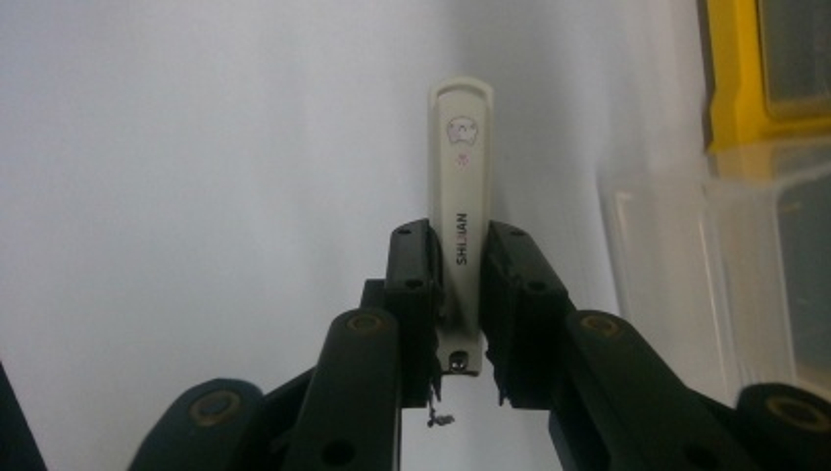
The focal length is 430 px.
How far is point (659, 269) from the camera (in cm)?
23.0
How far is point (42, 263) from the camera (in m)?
0.181
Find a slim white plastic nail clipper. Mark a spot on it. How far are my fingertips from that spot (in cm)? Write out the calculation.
Where the fingertips would meet: at (448, 260), depth ≈ 11.2 cm
Slim white plastic nail clipper: at (461, 210), depth ≈ 8.6 cm
Ahead = object depth − fingertip depth = 8.6 − 11.2 = -2.6 cm
Right of the fingertips ≈ 0.1 cm
Down from the fingertips ≈ -1.1 cm
Total distance = √(ahead² + right² + down²) = √((-2.6)² + 0.1² + (-1.1)²) = 2.8 cm
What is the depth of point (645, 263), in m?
0.228
